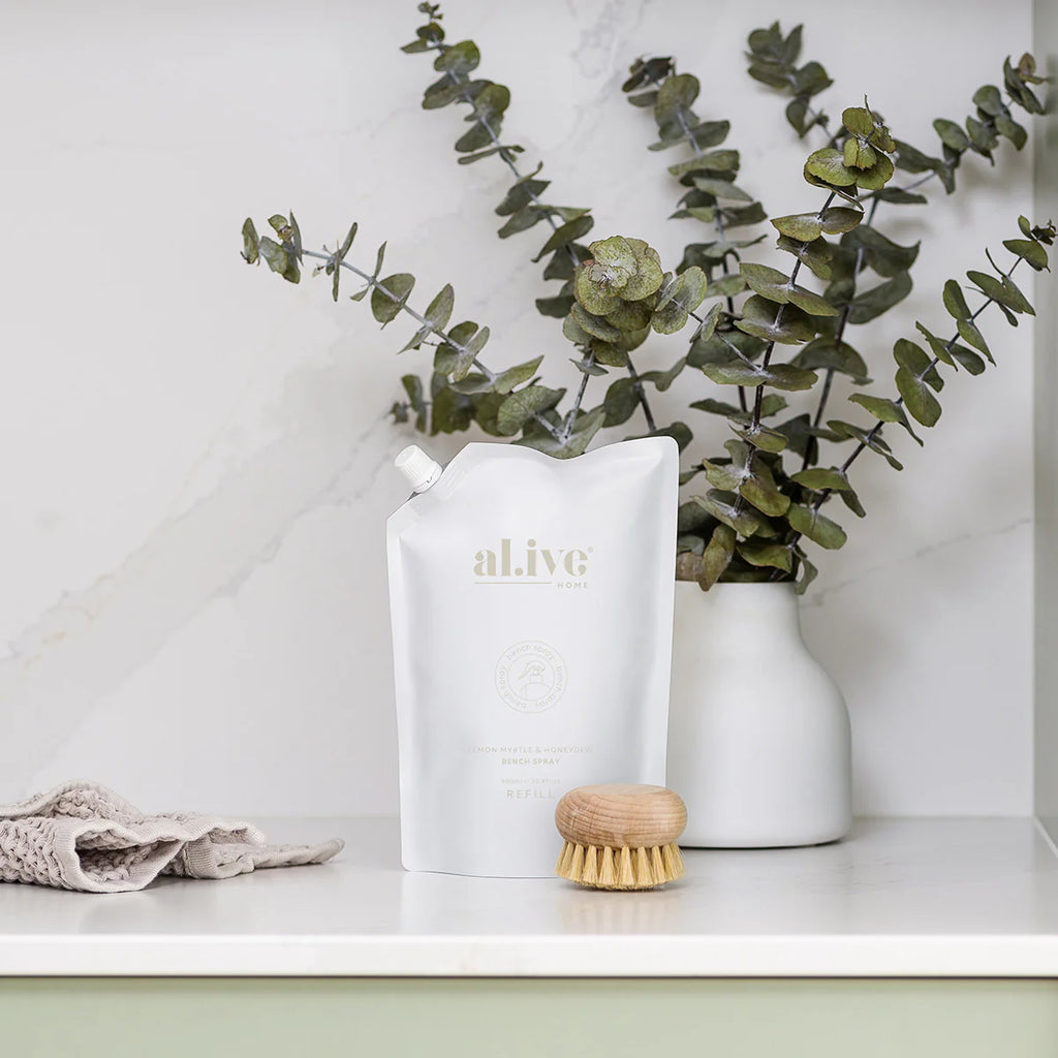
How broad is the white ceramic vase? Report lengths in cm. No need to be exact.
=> 12 cm
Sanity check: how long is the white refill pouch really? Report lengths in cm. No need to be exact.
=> 26 cm
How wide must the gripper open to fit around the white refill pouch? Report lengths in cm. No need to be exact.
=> 17 cm
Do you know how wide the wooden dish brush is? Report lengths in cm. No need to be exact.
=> 7 cm
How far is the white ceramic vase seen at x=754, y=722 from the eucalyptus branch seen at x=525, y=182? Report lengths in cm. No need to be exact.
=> 41 cm
